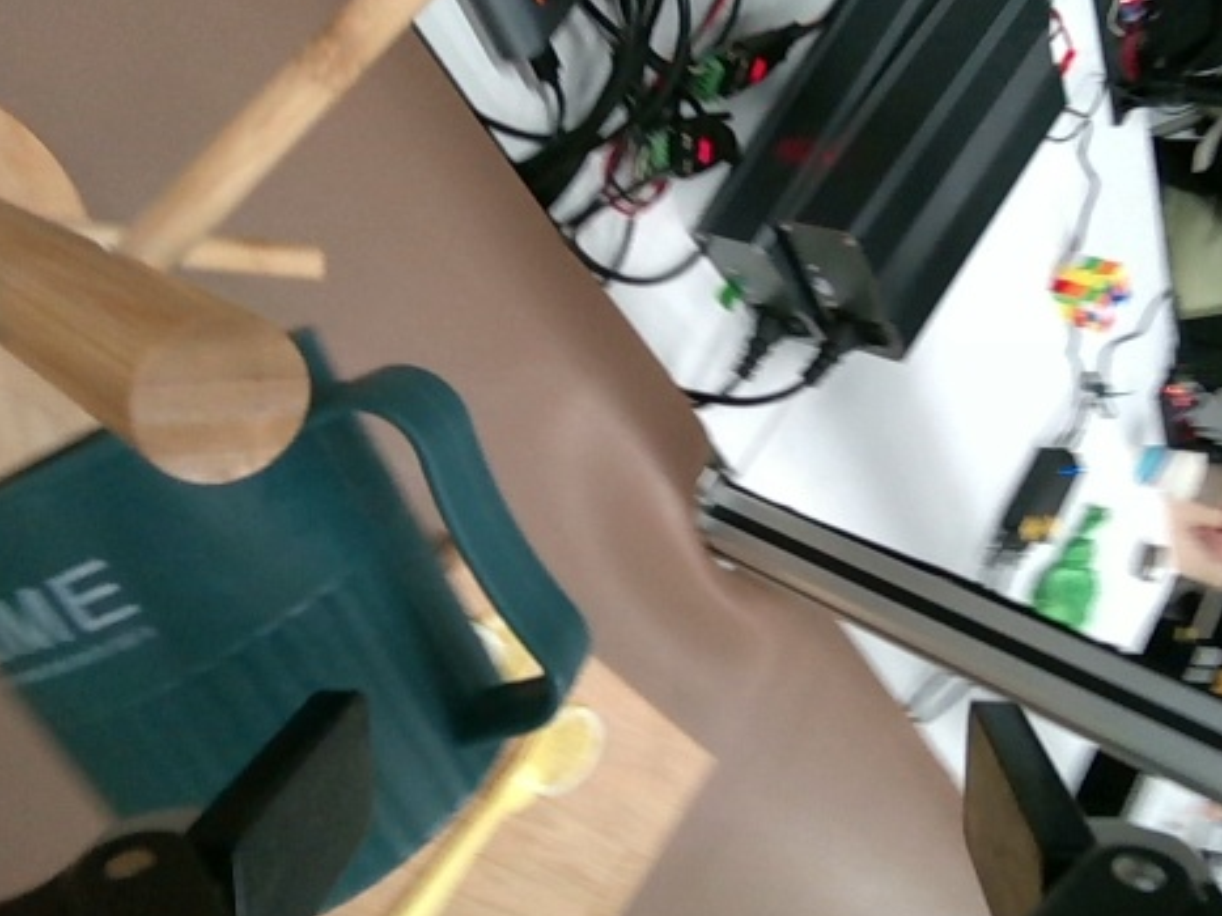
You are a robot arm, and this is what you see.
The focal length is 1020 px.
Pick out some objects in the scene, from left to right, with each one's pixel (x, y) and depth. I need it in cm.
black power supply: [1034, 511], 113.9 cm
colorful puzzle cube: [1087, 291], 107.4 cm

